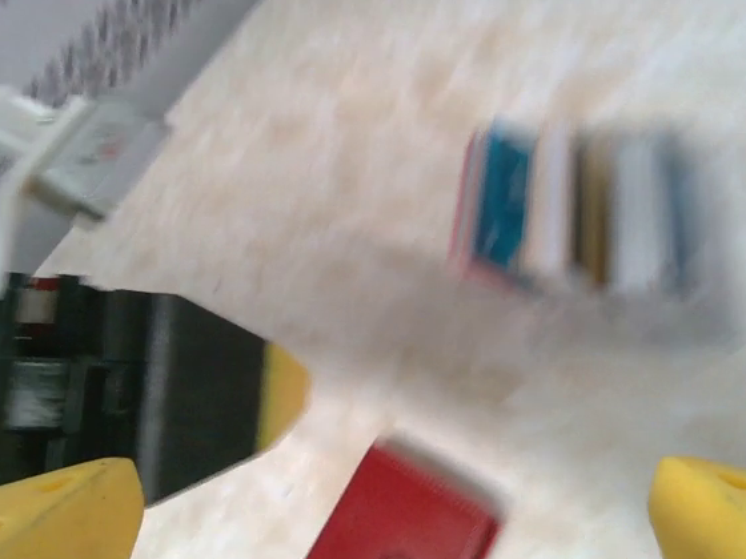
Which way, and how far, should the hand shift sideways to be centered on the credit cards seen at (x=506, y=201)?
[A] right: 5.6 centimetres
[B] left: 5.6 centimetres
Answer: A
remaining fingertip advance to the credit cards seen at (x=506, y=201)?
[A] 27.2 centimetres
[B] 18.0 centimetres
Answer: B
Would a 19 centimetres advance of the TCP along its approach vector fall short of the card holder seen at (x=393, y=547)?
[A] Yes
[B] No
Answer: B
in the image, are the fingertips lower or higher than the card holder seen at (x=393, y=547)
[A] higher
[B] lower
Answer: A
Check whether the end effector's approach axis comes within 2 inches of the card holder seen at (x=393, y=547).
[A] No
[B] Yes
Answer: A
